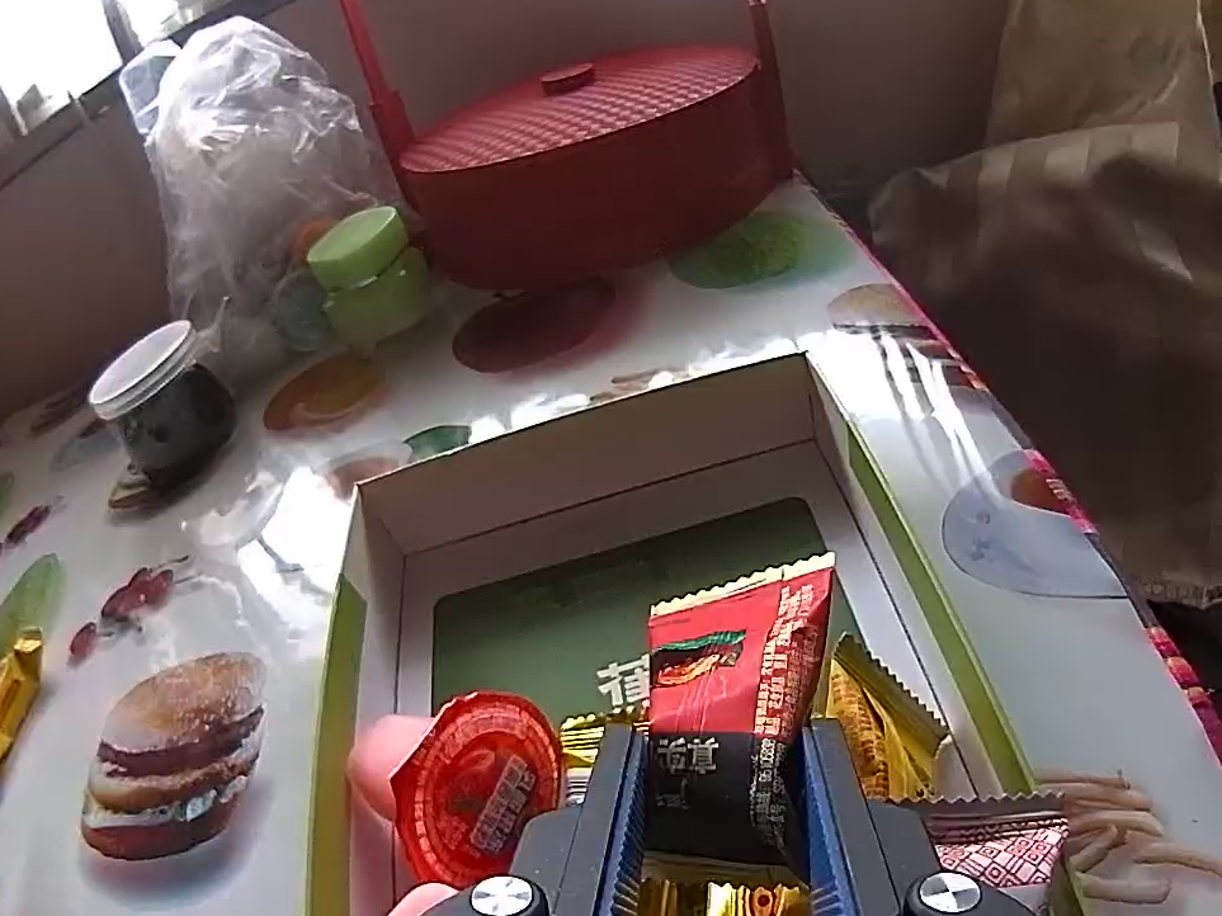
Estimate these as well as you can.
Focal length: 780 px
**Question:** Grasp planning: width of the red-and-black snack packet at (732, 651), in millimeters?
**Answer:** About 26mm.

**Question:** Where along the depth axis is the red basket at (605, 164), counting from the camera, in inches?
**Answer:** The camera is 13.2in from the red basket at (605, 164).

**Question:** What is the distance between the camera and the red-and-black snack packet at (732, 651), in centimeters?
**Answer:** The red-and-black snack packet at (732, 651) sits about 13.1cm away.

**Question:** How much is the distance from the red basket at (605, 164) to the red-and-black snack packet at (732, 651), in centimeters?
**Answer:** Around 28.8cm, point to point.

